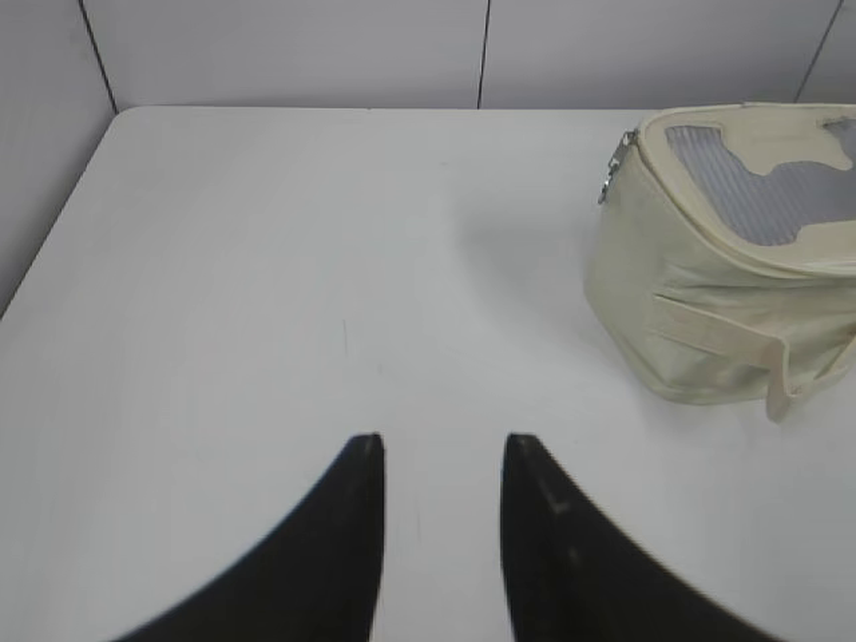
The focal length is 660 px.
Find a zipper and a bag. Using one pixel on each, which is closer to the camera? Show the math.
Zipper: at (631, 137), depth ≈ 42.4 cm
Bag: at (720, 280), depth ≈ 35.7 cm
Depths: 35.7 < 42.4
Closer: bag
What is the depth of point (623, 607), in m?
0.068
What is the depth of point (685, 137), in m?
0.416
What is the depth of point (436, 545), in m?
0.371
